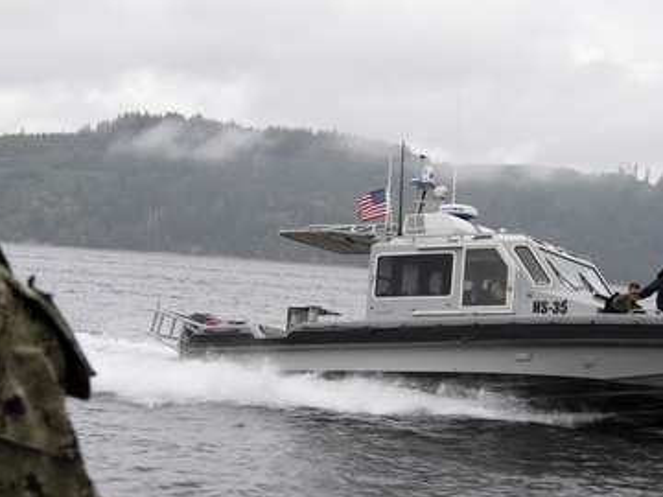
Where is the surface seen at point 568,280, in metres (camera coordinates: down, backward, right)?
(0.46, -20.29, 3.37)

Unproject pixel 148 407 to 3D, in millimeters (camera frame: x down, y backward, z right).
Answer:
(2669, -23993, -3050)

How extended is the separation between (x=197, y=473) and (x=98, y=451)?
2146 millimetres

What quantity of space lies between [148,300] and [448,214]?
5747 centimetres

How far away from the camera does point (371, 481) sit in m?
16.3

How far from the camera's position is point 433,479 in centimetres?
1652

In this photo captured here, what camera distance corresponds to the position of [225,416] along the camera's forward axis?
73.5 ft

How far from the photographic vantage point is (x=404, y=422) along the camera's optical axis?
67.3ft

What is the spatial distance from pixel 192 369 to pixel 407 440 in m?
5.58

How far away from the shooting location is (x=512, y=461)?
703 inches

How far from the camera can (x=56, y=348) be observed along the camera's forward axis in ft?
4.30

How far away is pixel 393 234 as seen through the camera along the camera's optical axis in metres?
21.6

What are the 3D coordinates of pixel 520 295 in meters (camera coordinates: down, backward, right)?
(0.66, -19.91, 2.64)

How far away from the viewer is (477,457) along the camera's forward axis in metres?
18.0

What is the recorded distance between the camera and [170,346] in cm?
2982
